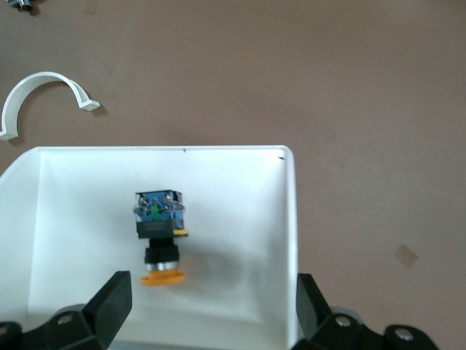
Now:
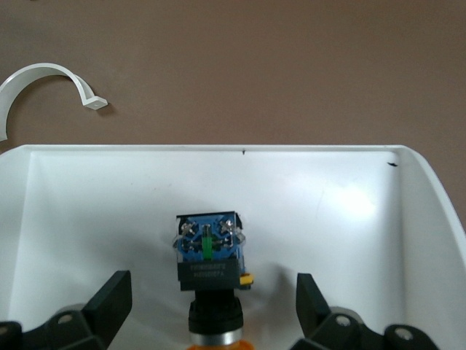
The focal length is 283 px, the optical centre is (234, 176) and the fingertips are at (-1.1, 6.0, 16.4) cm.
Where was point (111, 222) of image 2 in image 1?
[98, 200]
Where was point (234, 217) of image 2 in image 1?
[171, 193]
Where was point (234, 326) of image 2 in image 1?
[172, 260]
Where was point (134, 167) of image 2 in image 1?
[112, 162]
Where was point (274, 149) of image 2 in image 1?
[205, 148]
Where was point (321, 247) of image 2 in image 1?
[235, 213]
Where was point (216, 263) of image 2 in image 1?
[159, 222]
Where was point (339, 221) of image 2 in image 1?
[247, 196]
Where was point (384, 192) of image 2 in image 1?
[274, 176]
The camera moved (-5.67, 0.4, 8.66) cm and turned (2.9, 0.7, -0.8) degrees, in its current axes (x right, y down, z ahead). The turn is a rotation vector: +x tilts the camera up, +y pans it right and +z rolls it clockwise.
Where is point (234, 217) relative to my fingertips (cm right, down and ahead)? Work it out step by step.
In image 1: (171, 193)
Lens distortion: small
Corrected for the turn = (171, 193) rotated by (-2.9, -0.7, 0.8) degrees = (167, 207)
Shift in x = 167 - 234 = -67 px
Pixels from centre = 167 - 234 = -67 px
Depth = (focal length · move right - pixels from centre · move ahead) / shift = (283 · (-5.67) - (-67) · 8.66) / (-67) = (-1604.61 - (-580.22)) / (-67) = -1024.39 / (-67) = 15.3 cm
Right of the camera = (x - centre x) · depth / focal length = (234 - 234) · 15.3 / 283 = 0.0 cm
Down from the camera = (y - centre y) · depth / focal length = (217 - 176) · 15.3 / 283 = 2.2 cm
From the fingertips = (right, down, depth) - fingertips = (0.0, 2.2, 15.3) - (-1.1, 6.0, 16.4) = (1.1, -3.8, -1.1) cm
Would closing now pinch that exact spot? no
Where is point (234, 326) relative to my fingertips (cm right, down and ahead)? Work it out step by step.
In image 1: (172, 260)
Lens distortion: small
Corrected for the turn = (172, 260) rotated by (-2.9, -0.7, 0.8) degrees = (166, 275)
Shift in x = 166 - 234 = -68 px
Pixels from centre = 166 - 234 = -68 px
Depth = (focal length · move right - pixels from centre · move ahead) / shift = (283 · (-5.67) - (-68) · 8.66) / (-68) = (-1604.61 - (-588.88)) / (-68) = -1015.73 / (-68) = 14.9 cm
Right of the camera = (x - centre x) · depth / focal length = (234 - 234) · 14.9 / 283 = 0.0 cm
Down from the camera = (y - centre y) · depth / focal length = (326 - 176) · 14.9 / 283 = 7.9 cm
From the fingertips = (right, down, depth) - fingertips = (0.0, 7.9, 14.9) - (-1.1, 6.0, 16.4) = (1.1, 1.9, -1.5) cm
Would closing now pinch that exact spot? no
